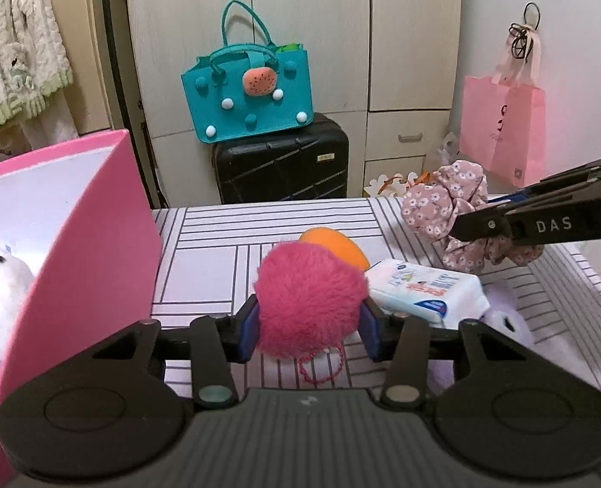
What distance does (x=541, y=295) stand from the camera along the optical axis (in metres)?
0.201

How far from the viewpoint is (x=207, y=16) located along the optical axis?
0.661 meters

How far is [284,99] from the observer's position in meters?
0.691

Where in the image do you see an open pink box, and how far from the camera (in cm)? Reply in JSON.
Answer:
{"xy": [85, 262], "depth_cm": 12.4}

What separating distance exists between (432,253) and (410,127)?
91.3 centimetres

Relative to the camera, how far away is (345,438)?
0.046 meters

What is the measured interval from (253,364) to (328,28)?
2.916 ft

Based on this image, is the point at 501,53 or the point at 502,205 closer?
the point at 502,205

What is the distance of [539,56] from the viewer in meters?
0.518

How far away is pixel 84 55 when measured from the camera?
69.7cm

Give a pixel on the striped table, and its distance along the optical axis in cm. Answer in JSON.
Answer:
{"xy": [213, 279], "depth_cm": 23.1}

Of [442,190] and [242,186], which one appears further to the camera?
[242,186]

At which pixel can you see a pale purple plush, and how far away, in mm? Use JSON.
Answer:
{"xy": [504, 322], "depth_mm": 151}

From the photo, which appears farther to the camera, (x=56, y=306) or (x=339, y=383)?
(x=339, y=383)

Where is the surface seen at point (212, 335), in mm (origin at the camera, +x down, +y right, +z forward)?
(27, -26, 89)

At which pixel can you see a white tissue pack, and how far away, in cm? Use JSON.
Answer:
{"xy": [427, 290], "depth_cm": 16.4}

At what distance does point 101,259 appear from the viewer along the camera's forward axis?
0.141 m

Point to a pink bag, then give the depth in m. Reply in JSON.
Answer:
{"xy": [502, 130], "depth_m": 0.674}

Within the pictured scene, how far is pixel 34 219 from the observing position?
0.700 ft

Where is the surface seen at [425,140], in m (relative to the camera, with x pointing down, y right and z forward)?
(-0.373, 0.457, 1.060)

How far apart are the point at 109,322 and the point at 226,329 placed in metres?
0.082

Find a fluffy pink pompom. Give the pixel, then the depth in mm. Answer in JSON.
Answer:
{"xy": [310, 297], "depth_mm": 137}

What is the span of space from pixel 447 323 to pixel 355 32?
2.968 feet
